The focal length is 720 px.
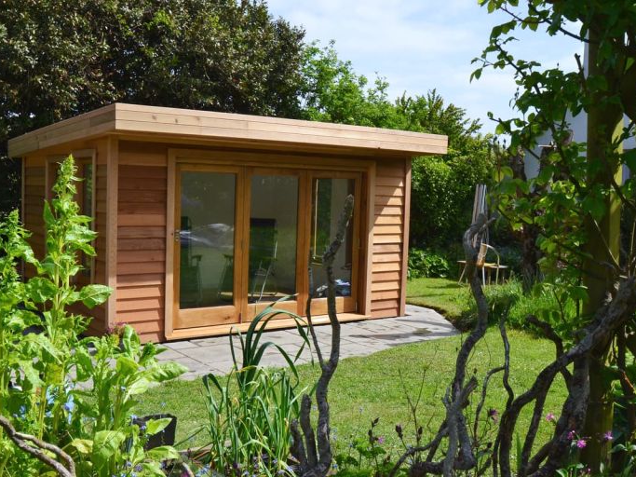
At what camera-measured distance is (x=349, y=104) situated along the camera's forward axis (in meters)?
21.4

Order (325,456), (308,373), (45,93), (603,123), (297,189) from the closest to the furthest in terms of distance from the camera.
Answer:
1. (325,456)
2. (603,123)
3. (308,373)
4. (297,189)
5. (45,93)

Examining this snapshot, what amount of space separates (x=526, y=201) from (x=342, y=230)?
1339 millimetres

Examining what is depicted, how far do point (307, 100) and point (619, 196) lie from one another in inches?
767

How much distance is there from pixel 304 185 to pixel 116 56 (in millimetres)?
9269

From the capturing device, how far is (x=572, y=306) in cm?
819

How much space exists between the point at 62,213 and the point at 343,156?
7.19 m

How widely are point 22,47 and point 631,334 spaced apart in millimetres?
13575

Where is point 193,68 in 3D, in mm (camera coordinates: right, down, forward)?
(-2931, -3991, 16880)

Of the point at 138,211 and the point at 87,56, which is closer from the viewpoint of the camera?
the point at 138,211

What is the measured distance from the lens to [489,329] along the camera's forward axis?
28.3 feet

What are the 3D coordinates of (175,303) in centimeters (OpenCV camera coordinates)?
(-157, 71, 793)

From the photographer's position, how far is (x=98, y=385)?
81.1 inches

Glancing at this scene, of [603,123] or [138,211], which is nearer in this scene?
[603,123]

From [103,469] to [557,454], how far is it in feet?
4.22

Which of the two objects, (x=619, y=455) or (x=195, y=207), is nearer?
(x=619, y=455)

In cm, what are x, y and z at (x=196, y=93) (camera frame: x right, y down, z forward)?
(-274, -328, 1627)

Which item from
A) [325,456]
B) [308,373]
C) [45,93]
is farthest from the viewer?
[45,93]

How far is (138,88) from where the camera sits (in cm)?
1619

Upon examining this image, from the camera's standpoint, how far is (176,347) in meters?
7.47

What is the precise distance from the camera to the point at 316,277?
31.0 ft

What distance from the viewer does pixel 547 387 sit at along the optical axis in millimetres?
1774

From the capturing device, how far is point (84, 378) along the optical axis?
2072mm
